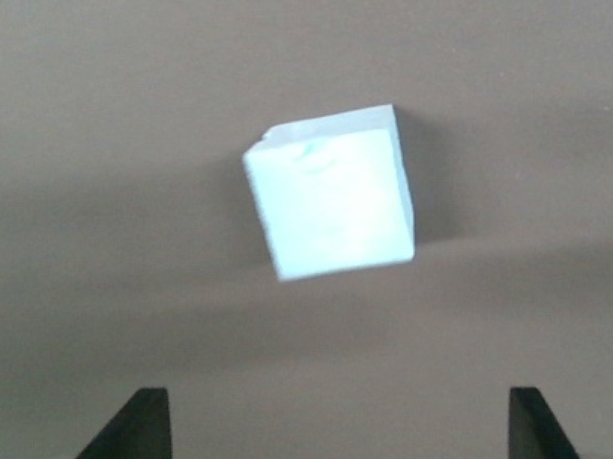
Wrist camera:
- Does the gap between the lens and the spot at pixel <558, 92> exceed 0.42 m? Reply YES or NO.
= NO
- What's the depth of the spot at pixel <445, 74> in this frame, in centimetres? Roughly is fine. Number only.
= 27
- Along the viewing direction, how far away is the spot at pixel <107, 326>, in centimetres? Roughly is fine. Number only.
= 35
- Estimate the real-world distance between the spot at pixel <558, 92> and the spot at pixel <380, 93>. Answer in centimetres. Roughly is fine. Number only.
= 9
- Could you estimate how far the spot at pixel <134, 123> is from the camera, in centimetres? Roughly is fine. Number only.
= 30
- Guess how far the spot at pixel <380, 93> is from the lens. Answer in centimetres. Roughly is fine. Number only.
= 28
